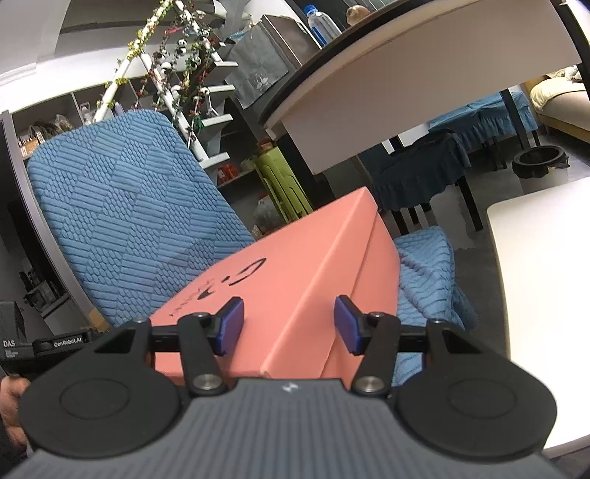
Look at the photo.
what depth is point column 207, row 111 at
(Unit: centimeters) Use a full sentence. The depth of point column 207, row 111 is 138.7 cm.
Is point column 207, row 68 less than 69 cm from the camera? no
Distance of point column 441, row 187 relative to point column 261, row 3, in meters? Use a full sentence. The Euclidean distance from point column 261, row 3 to point column 441, row 187 measures 2.478 m.
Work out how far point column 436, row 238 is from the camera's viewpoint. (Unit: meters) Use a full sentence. From the lens, point column 436, row 238 is about 0.352 m away.
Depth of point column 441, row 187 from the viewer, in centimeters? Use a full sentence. The distance from the camera to point column 441, row 187 is 93.1 cm.
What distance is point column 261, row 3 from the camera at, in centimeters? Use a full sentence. Point column 261, row 3 is at a depth of 193.3 cm.
